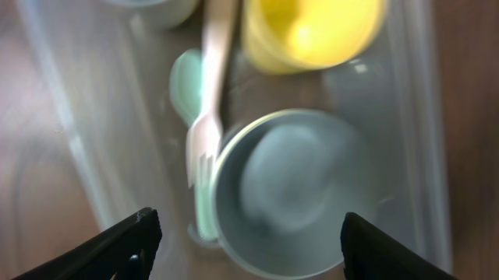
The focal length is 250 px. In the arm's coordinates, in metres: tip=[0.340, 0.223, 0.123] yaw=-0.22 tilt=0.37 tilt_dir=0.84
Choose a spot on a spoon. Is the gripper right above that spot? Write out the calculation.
Spoon: at (185, 77)
Going straight down, the gripper lands at: (225, 178)
Gap right in the image ≈ -0.028 m
Gap up in the image ≈ 0.073 m
Image right, in the arm's axes = (cos(yaw), sin(yaw)) = (cos(-0.22), sin(-0.22)) = (0.976, -0.218)
Image up, in the arm's axes = (-sin(yaw), cos(yaw)) = (0.218, 0.976)
Move = gap right × image right + gap up × image up = -0.028 × (0.976, -0.218) + 0.073 × (0.218, 0.976) = (-0.011, 0.077) m
New position = tip + move = (0.340, 0.223) + (-0.011, 0.077) = (0.329, 0.300) m
Distance to move = √((-0.011)² + 0.077²) = 0.078 m
Lined up (within 0.02 m)? 0.078 ≥ 0.02, so no
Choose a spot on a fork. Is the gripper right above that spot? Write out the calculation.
Fork: at (208, 109)
Going straight down, the gripper lands at: (225, 178)
Gap right in the image ≈ -0.010 m
Gap up in the image ≈ 0.047 m
Image right, in the arm's axes = (cos(yaw), sin(yaw)) = (cos(-0.22), sin(-0.22)) = (0.976, -0.218)
Image up, in the arm's axes = (-sin(yaw), cos(yaw)) = (0.218, 0.976)
Move = gap right × image right + gap up × image up = -0.010 × (0.976, -0.218) + 0.047 × (0.218, 0.976) = (0.000, 0.048) m
New position = tip + move = (0.340, 0.223) + (0.000, 0.048) = (0.340, 0.271) m
Distance to move = √(0.000² + 0.048²) = 0.048 m
Lined up (within 0.02 m)? 0.048 ≥ 0.02, so no
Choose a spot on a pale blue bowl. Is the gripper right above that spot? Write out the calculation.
Pale blue bowl: at (300, 193)
Going straight down, the gripper lands at: (225, 178)
Gap right in the image ≈ 0.064 m
Gap up in the image ≈ -0.021 m
Image right, in the arm's axes = (cos(yaw), sin(yaw)) = (cos(-0.22), sin(-0.22)) = (0.976, -0.218)
Image up, in the arm's axes = (-sin(yaw), cos(yaw)) = (0.218, 0.976)
Move = gap right × image right + gap up × image up = 0.064 × (0.976, -0.218) + (-0.021) × (0.218, 0.976) = (0.058, -0.034) m
New position = tip + move = (0.340, 0.223) + (0.058, -0.034) = (0.398, 0.189) m
Distance to move = √(0.058² + (-0.034)²) = 0.067 m
Lined up (within 0.02 m)? 0.067 ≥ 0.02, so no
